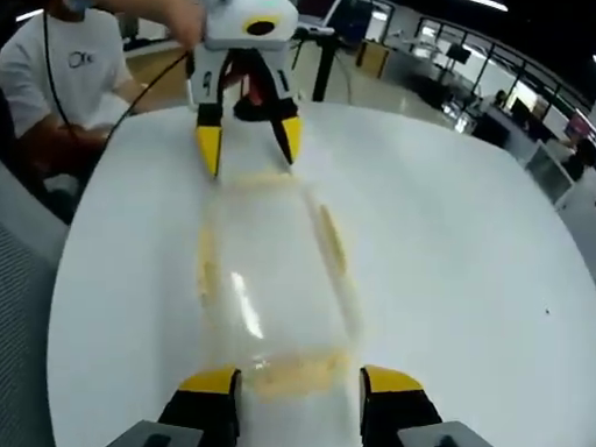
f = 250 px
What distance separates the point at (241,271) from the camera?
Depth: 18.6 centimeters.
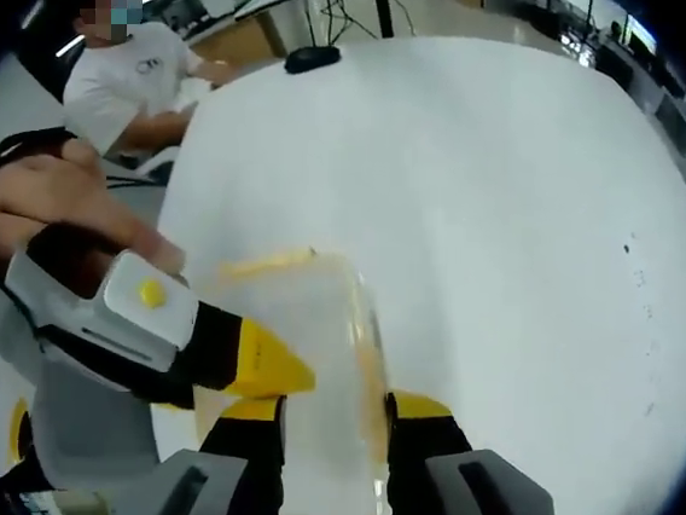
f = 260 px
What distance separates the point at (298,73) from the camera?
Depth: 35.2 centimeters.
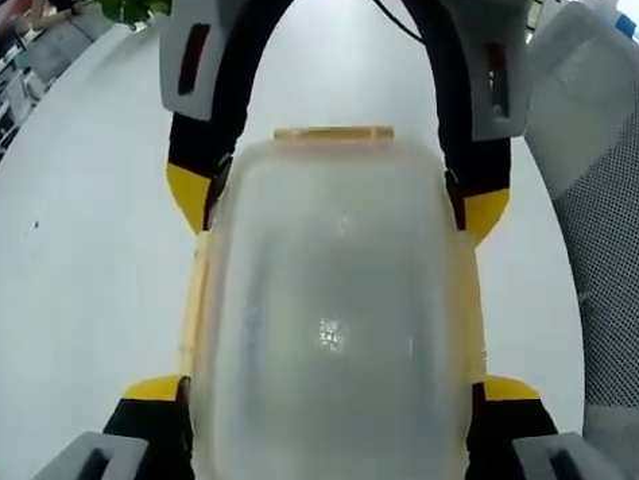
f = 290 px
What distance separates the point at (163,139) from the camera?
Depth: 26.1 centimeters.
